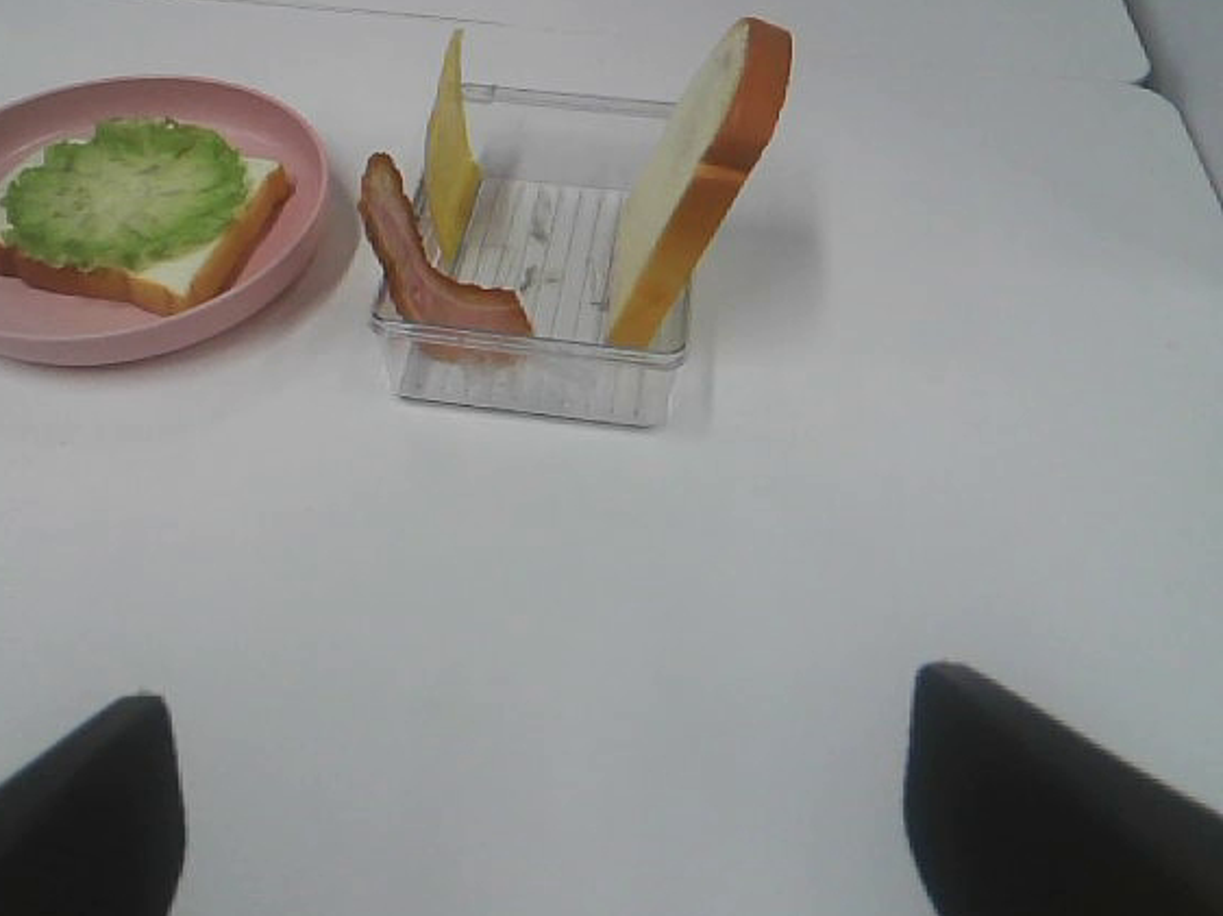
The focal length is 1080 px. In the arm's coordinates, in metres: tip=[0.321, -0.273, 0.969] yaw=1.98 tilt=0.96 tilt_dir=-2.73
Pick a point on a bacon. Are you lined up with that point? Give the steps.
Bacon: pixel (431, 299)
Where the gripper would land if it went straight down: below the image
Offset right in the image ≈ -0.033 m
Offset up in the image ≈ 0.283 m
Image right, in the arm's axes = (cos(yaw), sin(yaw)) = (cos(1.98), sin(1.98)) = (-0.398, 0.917)
Image up, in the arm's axes = (-sin(yaw), cos(yaw)) = (-0.917, -0.398)
Move = offset right · image right + offset up · image up = -0.033 · (-0.398, 0.917) + 0.283 · (-0.917, -0.398) = (-0.246, -0.143) m
Target = tip + move = (0.321, -0.273) + (-0.246, -0.143) = (0.075, -0.416) m
Length of the move = √((-0.246)² + (-0.143)²) = 0.285 m
Lined up (within 0.02 m)? 0.285 ≥ 0.02, so no
